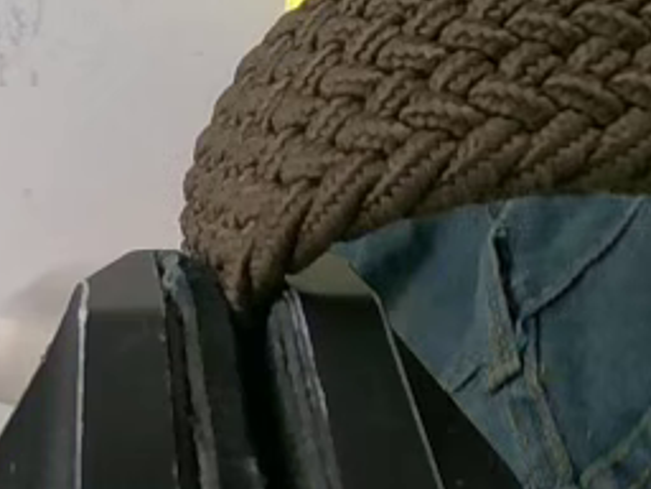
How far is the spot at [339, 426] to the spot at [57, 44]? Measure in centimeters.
64.3 centimeters
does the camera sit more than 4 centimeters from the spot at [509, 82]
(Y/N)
Y
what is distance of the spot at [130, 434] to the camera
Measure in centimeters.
6.3 centimeters
